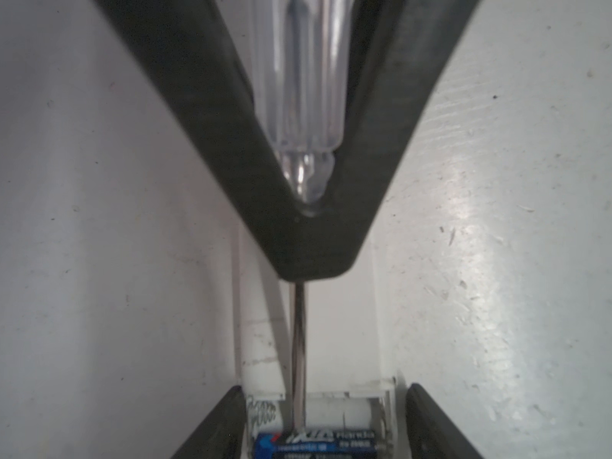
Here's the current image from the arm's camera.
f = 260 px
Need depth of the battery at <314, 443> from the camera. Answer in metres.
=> 0.079 meters.
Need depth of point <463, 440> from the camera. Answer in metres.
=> 0.060 meters.
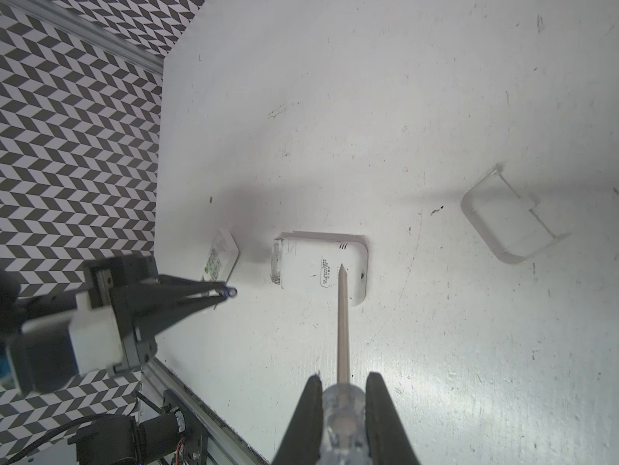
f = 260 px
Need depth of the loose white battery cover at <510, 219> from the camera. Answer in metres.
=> 0.146 meters.
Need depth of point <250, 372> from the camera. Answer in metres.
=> 0.346 meters.
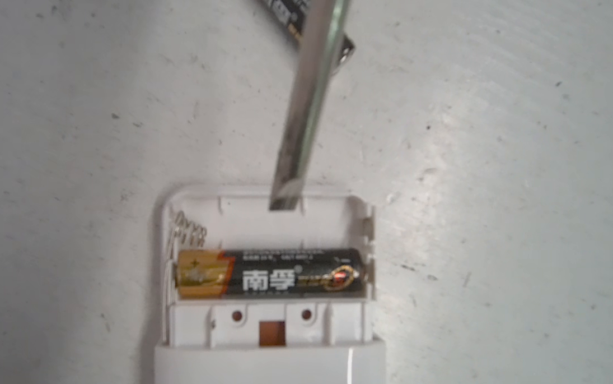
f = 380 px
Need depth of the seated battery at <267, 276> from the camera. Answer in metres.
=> 0.086 meters.
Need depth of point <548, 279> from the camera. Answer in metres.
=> 0.112 meters.
